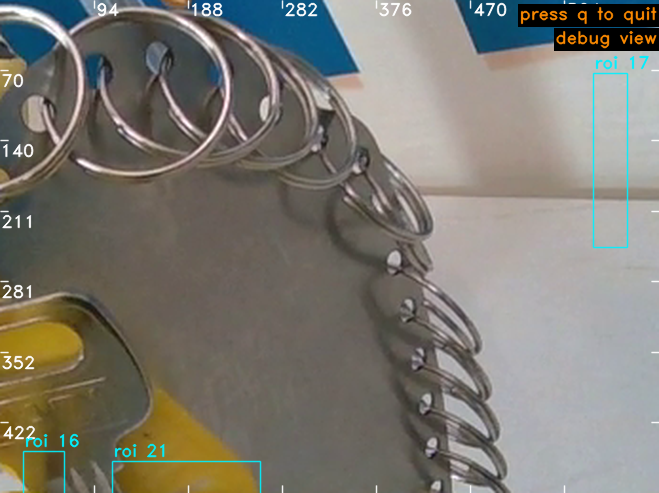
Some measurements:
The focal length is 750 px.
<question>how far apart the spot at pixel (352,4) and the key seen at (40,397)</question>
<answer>~59.3 cm</answer>
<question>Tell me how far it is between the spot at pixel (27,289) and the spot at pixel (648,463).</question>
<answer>~40.7 cm</answer>
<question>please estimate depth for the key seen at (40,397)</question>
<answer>~9.1 cm</answer>
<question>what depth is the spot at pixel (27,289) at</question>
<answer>~9.0 cm</answer>
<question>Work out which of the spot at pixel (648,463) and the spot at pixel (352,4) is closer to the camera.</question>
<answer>The spot at pixel (648,463)</answer>
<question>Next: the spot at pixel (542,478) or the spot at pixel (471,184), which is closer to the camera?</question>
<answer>The spot at pixel (542,478)</answer>
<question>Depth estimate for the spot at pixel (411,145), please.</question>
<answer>~71.7 cm</answer>
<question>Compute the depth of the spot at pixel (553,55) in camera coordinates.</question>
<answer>~56.5 cm</answer>
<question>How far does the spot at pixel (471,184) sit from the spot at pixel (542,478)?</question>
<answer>~32.5 cm</answer>
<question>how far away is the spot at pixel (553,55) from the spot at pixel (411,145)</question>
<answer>~17.9 cm</answer>
